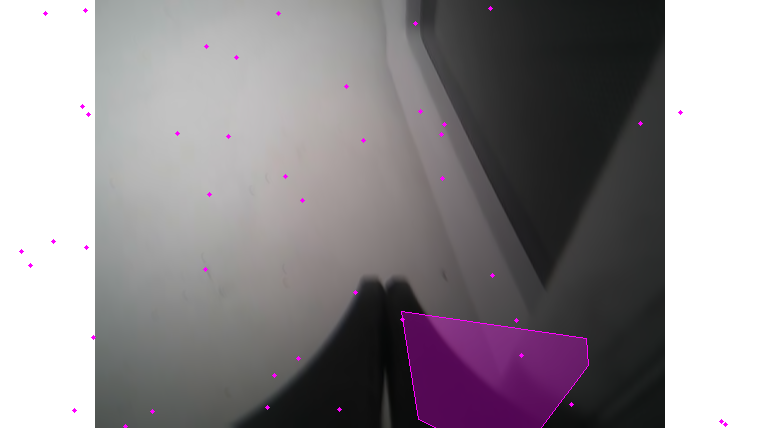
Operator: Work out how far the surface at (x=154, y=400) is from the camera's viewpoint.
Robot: 201 mm
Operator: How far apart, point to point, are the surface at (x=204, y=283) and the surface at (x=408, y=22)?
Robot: 237 mm
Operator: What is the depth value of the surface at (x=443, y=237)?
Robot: 275 mm
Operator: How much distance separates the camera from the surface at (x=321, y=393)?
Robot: 67 mm
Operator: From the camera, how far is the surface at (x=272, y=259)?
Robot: 260 mm
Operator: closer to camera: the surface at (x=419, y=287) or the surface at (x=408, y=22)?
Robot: the surface at (x=419, y=287)
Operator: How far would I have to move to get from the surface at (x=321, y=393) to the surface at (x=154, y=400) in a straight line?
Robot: 174 mm
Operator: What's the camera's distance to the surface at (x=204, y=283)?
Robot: 247 mm
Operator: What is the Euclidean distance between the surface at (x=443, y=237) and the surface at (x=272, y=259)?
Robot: 105 mm
